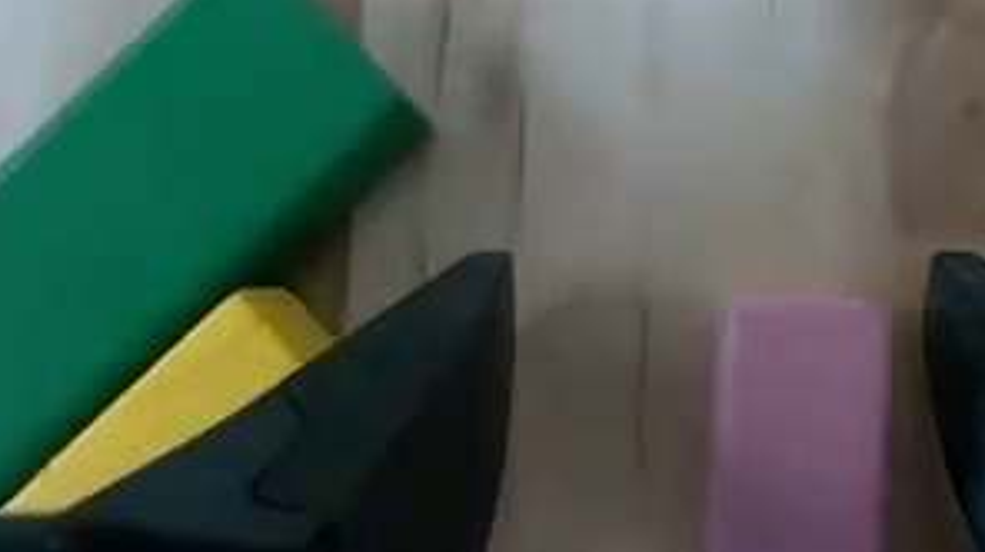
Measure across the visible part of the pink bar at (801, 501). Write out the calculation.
Real span ≈ 1.7 cm
Opposite edges: (710, 499), (886, 503)
Span in the image = √((886 − 710)² + (503 − 499)²) = 176 px
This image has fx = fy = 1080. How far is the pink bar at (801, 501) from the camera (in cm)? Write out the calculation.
Depth = focal length × real span ÷ span in the image = 1080 × 1.7 ÷ 176 = 10.4 cm
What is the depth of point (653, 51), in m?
0.12
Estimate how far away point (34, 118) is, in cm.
11.8
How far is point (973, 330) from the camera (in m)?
0.09
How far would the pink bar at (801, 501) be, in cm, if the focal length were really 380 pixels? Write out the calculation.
Depth = focal length × real span ÷ span in the image = 380 × 1.7 ÷ 176 = 3.7 cm
